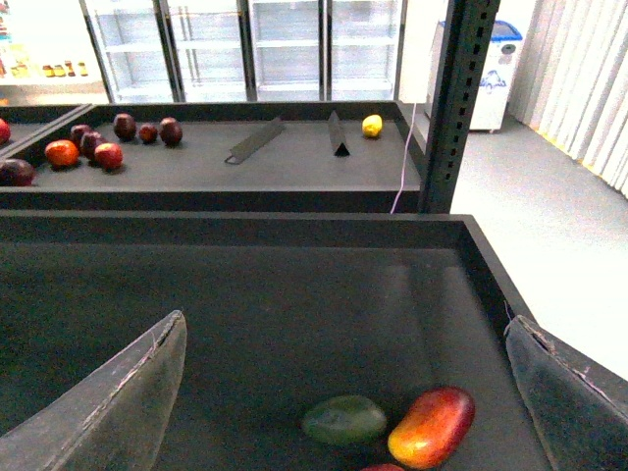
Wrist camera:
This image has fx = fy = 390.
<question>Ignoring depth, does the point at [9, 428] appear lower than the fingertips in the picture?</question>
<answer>yes</answer>
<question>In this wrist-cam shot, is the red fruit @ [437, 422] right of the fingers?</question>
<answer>yes</answer>
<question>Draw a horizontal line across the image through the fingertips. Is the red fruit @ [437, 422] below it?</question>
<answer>yes</answer>
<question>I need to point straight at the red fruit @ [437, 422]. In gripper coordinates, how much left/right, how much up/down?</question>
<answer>right 12.9 centimetres, down 32.5 centimetres</answer>
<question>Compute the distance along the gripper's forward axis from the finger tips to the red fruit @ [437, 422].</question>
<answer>19.9 centimetres</answer>
